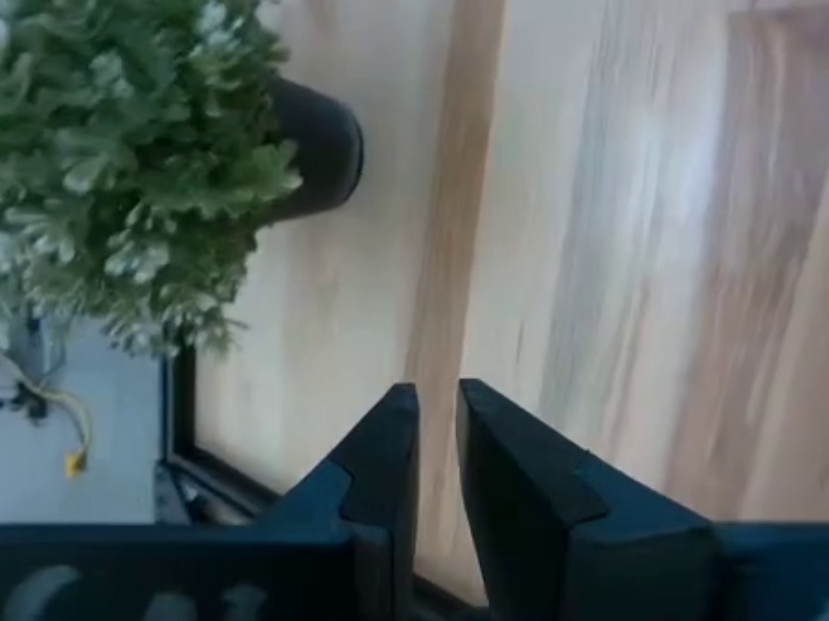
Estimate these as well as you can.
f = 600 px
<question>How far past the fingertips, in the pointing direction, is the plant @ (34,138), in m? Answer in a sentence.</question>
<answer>For the fingertips to be even with the plant @ (34,138), the arm must advance 0.087 m.</answer>
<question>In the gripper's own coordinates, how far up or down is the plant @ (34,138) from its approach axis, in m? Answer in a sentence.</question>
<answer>For the arm to point straight at the plant @ (34,138), its up/down shift in the gripper frame is 0.042 m up.</answer>
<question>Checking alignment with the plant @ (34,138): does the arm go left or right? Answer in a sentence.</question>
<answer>To bring the tool in line with the plant @ (34,138), nudge it left.</answer>
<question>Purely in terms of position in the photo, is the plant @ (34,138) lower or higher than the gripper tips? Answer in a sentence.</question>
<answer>In the photo, the plant @ (34,138) appears higher than the gripper tips.</answer>
